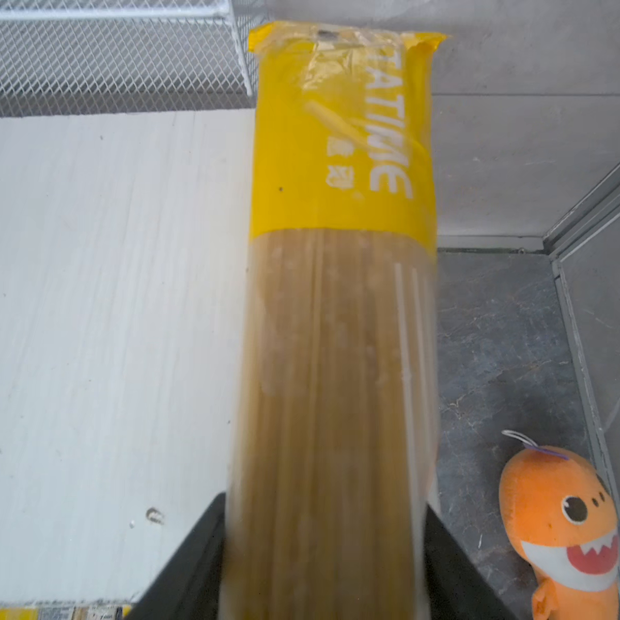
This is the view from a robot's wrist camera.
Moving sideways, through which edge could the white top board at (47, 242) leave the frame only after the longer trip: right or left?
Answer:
Right.
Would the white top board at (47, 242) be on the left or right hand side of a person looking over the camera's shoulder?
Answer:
Left.
